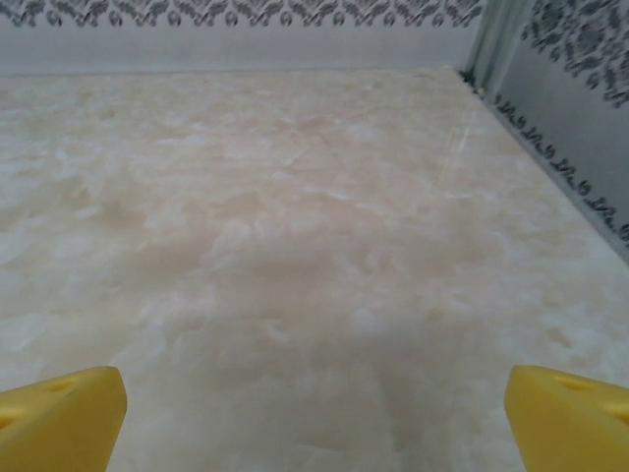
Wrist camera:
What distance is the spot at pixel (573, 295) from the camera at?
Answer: About 23.5 centimetres.
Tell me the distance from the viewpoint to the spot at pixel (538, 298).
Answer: The depth is 23.3 centimetres.
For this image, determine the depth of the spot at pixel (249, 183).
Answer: 29.3 centimetres from the camera.
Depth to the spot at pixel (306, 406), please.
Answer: Approximately 18.3 centimetres.
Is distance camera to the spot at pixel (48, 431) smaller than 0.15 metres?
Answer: Yes.
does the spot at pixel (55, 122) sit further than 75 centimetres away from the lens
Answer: No.
